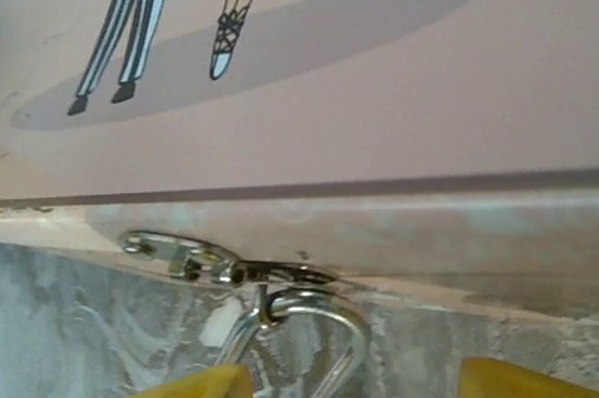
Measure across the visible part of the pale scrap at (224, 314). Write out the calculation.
Actual size: about 1.8 cm
Endpoints: (207, 345), (235, 297)
Size in pixels = sqrt((235 - 207)^2 + (345 - 297)^2) = 56 px
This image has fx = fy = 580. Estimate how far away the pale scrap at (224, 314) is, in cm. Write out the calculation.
Depth = focal length * actual size / size in pixels = 580 * 1.8 / 56 = 18.6 cm
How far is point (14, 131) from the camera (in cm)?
12.8
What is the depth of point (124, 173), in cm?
9.0
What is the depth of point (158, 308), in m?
0.20
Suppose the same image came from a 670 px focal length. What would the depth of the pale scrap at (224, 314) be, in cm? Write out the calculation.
Depth = focal length * actual size / size in pixels = 670 * 1.8 / 56 = 21.5 cm
